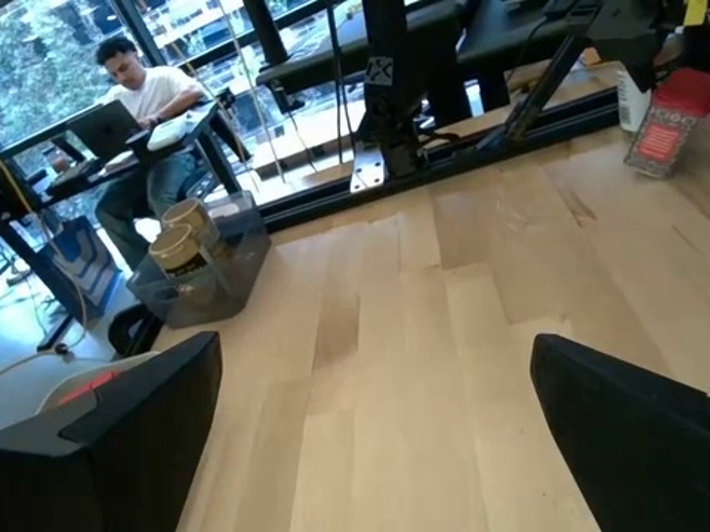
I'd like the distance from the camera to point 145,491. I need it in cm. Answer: Roughly 7.1 centimetres from the viewpoint.
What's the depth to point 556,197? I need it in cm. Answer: I'd say 55.3 centimetres.
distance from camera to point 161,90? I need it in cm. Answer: 240.1 centimetres or so.
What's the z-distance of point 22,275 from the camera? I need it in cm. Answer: Somewhere near 338.7 centimetres.
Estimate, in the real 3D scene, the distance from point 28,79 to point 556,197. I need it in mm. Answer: It's about 3896 millimetres.
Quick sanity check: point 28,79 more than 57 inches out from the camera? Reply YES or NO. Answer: YES
